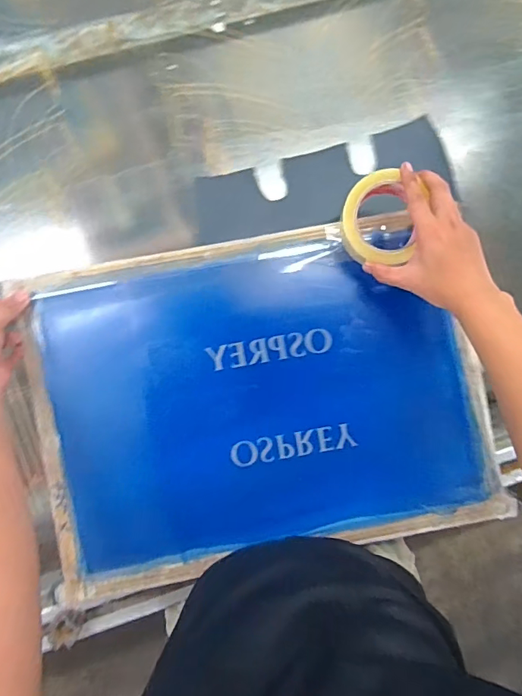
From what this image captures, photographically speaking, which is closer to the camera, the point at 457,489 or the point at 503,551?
the point at 457,489

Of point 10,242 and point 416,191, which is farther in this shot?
point 10,242

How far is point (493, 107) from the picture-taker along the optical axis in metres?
0.674

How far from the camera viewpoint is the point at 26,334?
1.906 feet

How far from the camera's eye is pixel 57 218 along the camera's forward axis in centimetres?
61.1

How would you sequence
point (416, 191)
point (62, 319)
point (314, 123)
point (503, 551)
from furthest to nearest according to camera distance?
point (503, 551), point (314, 123), point (62, 319), point (416, 191)

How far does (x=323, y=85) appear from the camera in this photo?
0.645m

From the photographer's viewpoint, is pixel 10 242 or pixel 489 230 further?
pixel 489 230

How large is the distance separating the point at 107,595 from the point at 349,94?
2.357 ft

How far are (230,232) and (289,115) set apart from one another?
0.170 metres

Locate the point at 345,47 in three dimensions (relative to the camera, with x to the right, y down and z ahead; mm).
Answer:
(112, -398, 643)

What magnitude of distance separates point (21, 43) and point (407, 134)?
1.651 ft

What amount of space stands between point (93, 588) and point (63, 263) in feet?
1.352

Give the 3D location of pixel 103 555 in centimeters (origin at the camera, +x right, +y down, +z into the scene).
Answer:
(-19.4, 25.6, 56.7)

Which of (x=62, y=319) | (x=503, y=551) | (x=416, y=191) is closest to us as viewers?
(x=416, y=191)

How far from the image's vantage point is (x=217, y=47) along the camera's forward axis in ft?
2.062

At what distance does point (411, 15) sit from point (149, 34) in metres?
0.344

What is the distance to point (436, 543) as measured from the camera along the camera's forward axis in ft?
4.866

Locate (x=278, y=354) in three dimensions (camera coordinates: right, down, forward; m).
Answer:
(0.022, 0.009, 0.589)

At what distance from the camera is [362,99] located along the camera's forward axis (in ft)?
2.125

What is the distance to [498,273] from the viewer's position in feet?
2.240

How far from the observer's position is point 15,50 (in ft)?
1.945

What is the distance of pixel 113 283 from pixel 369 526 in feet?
1.458
